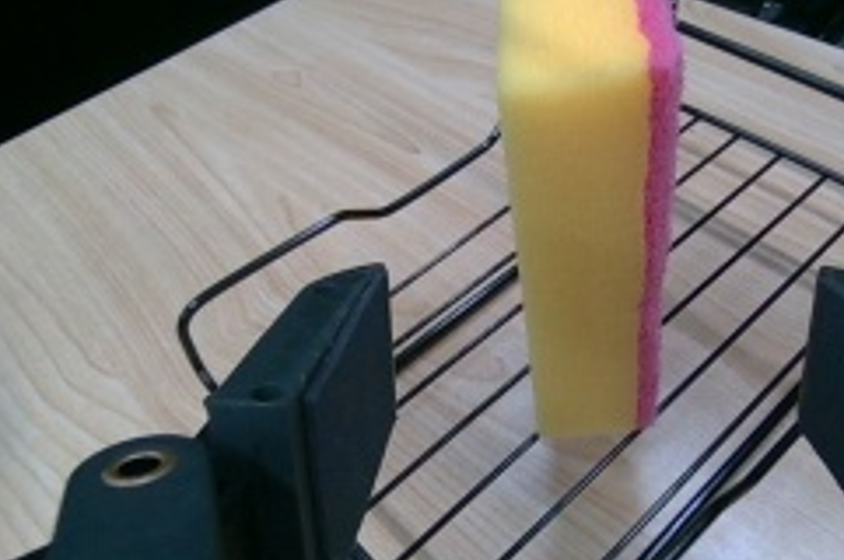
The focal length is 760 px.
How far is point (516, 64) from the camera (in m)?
0.12
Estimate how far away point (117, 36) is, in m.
0.65
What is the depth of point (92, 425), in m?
0.26
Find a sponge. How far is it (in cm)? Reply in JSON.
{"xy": [586, 36], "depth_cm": 12.3}
